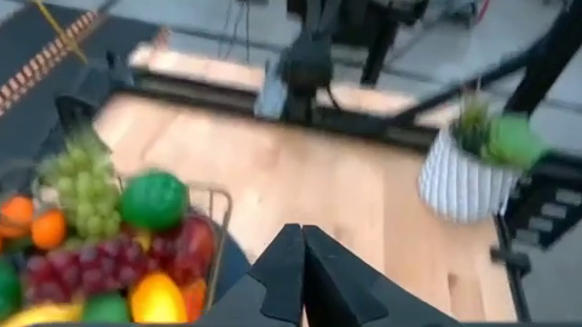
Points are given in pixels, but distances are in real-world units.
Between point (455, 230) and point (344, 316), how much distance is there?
0.628 meters

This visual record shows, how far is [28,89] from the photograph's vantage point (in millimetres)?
1983

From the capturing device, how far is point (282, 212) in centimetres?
61.5

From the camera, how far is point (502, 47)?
2975 millimetres

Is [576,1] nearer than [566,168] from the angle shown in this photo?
Yes

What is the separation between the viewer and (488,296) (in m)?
0.564

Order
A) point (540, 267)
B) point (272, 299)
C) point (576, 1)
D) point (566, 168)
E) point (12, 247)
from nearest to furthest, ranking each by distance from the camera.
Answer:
point (272, 299) < point (12, 247) < point (576, 1) < point (566, 168) < point (540, 267)

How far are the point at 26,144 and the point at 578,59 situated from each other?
3573mm

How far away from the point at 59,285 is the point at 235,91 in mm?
535

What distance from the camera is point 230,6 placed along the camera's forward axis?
9.513 feet

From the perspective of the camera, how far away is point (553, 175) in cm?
74.0

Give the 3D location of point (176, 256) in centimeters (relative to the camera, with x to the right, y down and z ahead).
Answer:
(-12.7, 10.2, 42.1)

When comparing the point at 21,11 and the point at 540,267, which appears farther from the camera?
the point at 21,11

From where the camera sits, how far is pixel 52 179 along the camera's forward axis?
1.326 feet

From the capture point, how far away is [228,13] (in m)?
2.814

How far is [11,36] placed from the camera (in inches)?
90.00

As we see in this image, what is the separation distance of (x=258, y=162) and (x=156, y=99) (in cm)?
25.5

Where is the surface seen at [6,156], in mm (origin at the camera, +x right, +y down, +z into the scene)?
(-1262, -30, 1653)

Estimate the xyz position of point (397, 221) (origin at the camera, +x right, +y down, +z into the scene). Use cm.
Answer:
(17.0, 9.3, 63.6)

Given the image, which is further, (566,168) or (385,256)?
(566,168)

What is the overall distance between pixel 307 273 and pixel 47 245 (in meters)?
0.396

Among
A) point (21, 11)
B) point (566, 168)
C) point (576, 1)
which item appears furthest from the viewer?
point (21, 11)

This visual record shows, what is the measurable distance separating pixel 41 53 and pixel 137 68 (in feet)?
6.127
